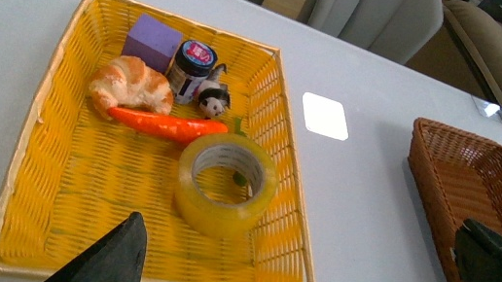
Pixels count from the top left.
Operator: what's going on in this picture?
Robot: It's a wrist camera view of a pale table with a yellow basket of assorted small items, a brown basket to the right and dark gripper fingers at the edges.
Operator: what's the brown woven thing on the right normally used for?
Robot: holding or carrying things
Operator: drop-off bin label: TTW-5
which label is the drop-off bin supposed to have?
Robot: TTW-5
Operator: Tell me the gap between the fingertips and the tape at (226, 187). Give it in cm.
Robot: 37.6
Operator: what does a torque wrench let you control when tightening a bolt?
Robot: the tightening torque
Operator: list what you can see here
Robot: A yellow basket holding a purple block, a croissant, a small jar, a red pepper, a little animal-like toy and a roll of tape, plus a white square and a brown basket on the table.
